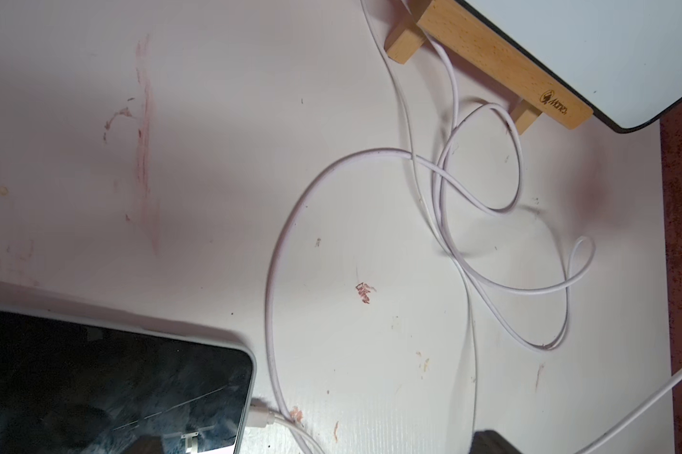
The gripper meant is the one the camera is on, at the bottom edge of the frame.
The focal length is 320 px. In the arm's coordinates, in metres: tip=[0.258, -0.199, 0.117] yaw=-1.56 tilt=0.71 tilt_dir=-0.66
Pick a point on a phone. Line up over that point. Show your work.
Phone: pixel (5, 400)
Spot straight below the gripper: (235, 372)
Gap right in the picture ≈ -0.097 m
Gap up in the picture ≈ 0.000 m
Picture right, in the arm's axes = (cos(yaw), sin(yaw)) = (cos(-1.56), sin(-1.56)) = (0.011, -1.000)
Picture up, in the arm's axes = (-sin(yaw), cos(yaw)) = (1.000, 0.011)
Move = gap right × picture right + gap up × picture up = -0.097 × (0.011, -1.000) + 0.000 × (1.000, 0.011) = (-0.001, 0.097) m
Goal = tip + move = (0.258, -0.199) + (-0.001, 0.097) = (0.257, -0.102) m
Distance to move = √((-0.001)² + 0.097²) = 0.097 m
Lined up to begin with (within 0.02 m)? 0.097 ≥ 0.02, so no
